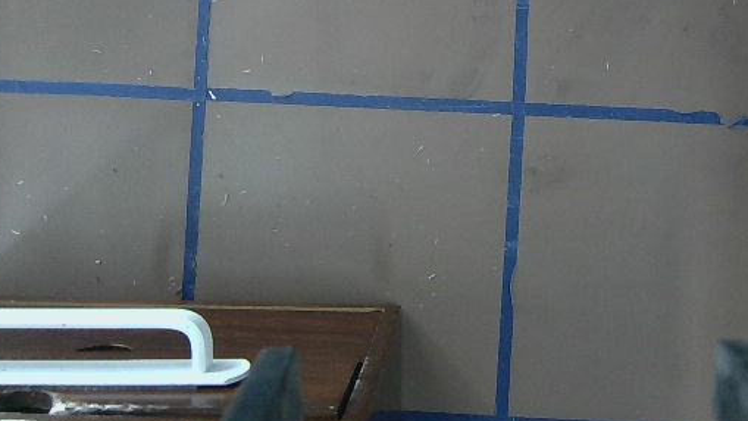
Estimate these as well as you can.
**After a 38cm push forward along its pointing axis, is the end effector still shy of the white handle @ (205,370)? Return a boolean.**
false

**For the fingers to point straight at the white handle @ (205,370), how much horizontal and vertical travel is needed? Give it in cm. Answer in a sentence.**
The sideways and vertical offset from the gripper's axis to the white handle @ (205,370) is 15.4cm left and 11.1cm down.

